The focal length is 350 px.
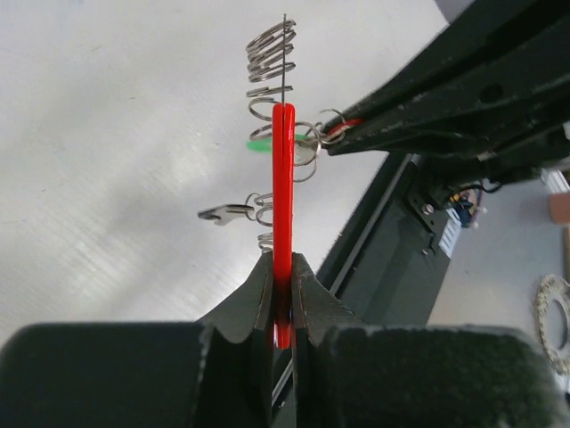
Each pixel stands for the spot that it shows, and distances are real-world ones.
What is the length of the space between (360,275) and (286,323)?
273mm

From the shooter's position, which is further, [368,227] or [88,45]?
[368,227]

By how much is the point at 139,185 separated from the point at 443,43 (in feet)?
0.722

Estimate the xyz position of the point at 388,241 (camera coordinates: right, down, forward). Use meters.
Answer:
(0.118, 0.025, 0.405)

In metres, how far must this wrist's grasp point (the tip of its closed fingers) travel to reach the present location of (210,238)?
0.153

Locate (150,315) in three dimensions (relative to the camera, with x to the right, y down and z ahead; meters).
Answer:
(-0.100, 0.070, 0.255)

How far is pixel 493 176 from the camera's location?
0.403 metres

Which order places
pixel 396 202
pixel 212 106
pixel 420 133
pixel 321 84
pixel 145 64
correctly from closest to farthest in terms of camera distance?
1. pixel 420 133
2. pixel 145 64
3. pixel 212 106
4. pixel 321 84
5. pixel 396 202

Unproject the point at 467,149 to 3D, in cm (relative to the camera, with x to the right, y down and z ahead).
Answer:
(10.3, -4.0, 19.7)

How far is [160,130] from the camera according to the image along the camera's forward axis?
0.923 feet

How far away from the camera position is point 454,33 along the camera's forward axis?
0.155 metres

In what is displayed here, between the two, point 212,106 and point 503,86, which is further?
point 212,106

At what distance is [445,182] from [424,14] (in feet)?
0.915

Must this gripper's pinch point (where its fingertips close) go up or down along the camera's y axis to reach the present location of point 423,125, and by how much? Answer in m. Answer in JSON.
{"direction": "up", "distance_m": 0.064}

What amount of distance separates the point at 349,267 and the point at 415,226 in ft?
0.398

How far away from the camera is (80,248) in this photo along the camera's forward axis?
23.7 cm

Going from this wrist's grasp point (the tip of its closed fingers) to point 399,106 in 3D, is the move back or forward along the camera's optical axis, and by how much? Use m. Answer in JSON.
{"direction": "forward", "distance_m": 0.022}

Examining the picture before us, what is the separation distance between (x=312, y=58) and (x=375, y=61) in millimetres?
111

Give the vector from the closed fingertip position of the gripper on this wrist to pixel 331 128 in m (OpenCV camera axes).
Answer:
(0.026, -0.065, 0.035)

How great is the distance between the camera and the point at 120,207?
256 mm

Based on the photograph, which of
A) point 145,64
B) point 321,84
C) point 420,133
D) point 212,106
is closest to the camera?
point 420,133

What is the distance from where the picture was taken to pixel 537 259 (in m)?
0.615

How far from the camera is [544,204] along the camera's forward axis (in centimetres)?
66.9

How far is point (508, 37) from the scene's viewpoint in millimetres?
148

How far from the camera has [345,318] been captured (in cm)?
7.9

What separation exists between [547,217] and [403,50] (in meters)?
0.447

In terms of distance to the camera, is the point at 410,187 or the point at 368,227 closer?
the point at 368,227
